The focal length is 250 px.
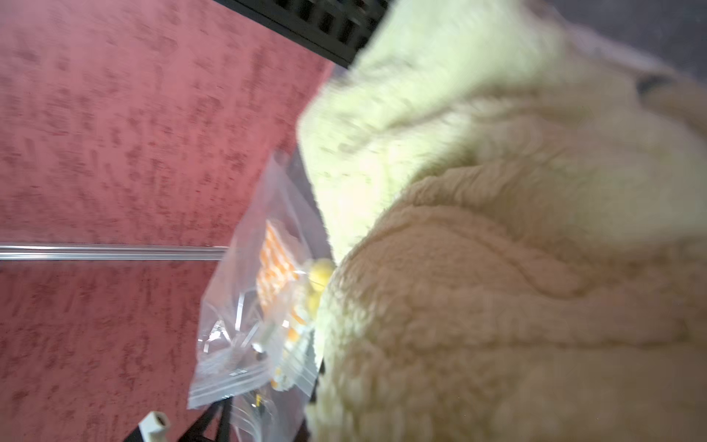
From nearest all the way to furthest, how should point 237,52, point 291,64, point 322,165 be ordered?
point 322,165, point 237,52, point 291,64

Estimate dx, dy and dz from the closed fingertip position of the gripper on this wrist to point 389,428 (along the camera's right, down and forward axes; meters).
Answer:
(0.008, -0.010, -0.044)

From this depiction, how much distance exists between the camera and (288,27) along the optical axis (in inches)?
8.79

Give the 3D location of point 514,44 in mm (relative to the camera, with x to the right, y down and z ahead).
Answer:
(82, -80, 123)

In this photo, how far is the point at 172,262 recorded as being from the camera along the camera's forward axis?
847mm

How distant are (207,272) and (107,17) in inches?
28.05

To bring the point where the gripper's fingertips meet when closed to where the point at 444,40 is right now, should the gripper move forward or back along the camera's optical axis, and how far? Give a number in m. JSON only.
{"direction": "forward", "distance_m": 0.067}

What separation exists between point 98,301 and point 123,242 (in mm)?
166

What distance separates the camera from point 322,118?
10.18 inches

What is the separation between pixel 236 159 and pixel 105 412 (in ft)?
2.14

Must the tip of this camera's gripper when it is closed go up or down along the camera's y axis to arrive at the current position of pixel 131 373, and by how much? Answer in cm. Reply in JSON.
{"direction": "down", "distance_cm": 33.3}

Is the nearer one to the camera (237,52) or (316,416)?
(316,416)

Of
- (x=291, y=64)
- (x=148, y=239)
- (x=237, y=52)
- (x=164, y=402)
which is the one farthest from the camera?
(x=148, y=239)

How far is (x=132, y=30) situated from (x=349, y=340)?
560 millimetres

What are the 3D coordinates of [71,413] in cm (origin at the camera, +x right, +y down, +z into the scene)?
(-63.9, 42.1, 56.9)

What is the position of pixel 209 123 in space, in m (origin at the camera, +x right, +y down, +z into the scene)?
(-0.307, -0.193, 0.544)

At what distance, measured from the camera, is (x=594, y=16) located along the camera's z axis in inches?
6.84

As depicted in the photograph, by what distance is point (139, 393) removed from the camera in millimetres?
641

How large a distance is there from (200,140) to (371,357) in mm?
647

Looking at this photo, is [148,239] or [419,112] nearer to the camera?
[419,112]

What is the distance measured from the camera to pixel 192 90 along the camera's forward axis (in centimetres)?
48.2

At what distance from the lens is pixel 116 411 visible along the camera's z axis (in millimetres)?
605

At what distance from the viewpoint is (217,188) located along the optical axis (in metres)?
0.70

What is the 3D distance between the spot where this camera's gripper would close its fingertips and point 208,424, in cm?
44.5

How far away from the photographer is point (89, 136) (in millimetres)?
495

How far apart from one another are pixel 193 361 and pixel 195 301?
0.17 meters

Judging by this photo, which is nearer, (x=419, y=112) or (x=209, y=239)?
(x=419, y=112)
